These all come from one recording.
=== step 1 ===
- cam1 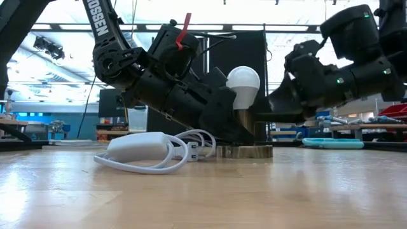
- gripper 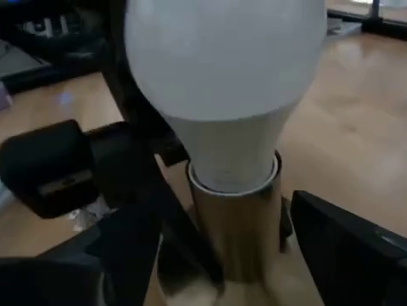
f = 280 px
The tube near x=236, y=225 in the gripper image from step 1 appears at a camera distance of 12.0 cm.
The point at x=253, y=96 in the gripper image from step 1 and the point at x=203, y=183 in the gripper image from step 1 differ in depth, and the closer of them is the point at x=253, y=96 in the gripper image from step 1.
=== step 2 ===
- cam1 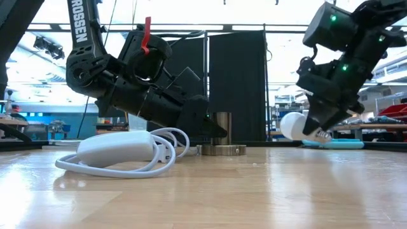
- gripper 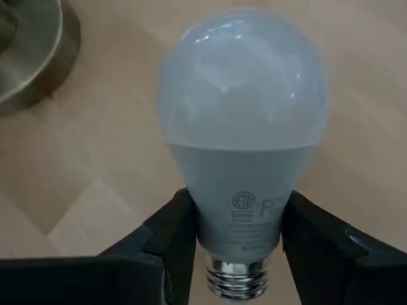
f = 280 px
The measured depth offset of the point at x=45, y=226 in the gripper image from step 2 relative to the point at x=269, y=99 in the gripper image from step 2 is 8.4 cm.
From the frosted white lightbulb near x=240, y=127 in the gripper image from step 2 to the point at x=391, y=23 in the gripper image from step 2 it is 14.0 cm.
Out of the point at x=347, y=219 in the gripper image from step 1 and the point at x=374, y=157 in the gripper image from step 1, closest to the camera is the point at x=347, y=219 in the gripper image from step 1.
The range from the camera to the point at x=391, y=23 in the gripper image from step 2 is 14.8 cm.
